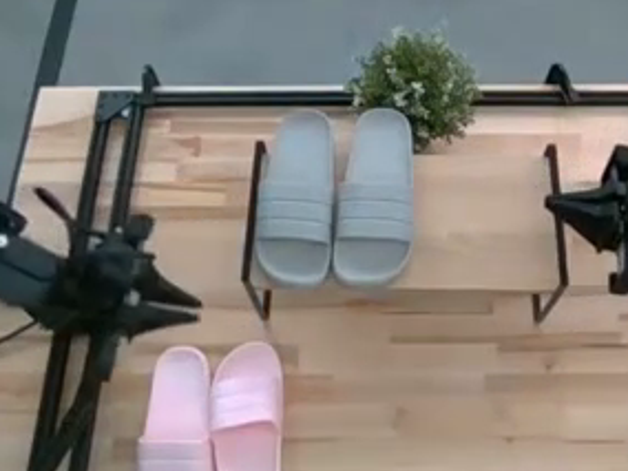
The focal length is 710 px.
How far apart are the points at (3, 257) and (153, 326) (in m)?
0.188
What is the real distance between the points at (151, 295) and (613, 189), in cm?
52.3
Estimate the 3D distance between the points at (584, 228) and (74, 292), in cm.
54.2
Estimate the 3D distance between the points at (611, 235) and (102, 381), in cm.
55.0
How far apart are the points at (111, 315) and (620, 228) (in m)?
0.545
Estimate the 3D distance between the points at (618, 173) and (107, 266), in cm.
56.6
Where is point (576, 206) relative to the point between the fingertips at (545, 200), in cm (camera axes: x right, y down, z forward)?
2.9, 0.7, -1.8
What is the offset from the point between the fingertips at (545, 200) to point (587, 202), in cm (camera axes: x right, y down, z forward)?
4.5, 0.2, -0.2
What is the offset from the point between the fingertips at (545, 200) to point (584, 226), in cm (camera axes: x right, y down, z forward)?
4.2, 2.9, -0.7
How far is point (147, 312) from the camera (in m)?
0.751
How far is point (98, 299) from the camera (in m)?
0.719
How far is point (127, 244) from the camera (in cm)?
72.0
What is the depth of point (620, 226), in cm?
74.0
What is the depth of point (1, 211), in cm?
71.7
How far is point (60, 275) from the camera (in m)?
0.728
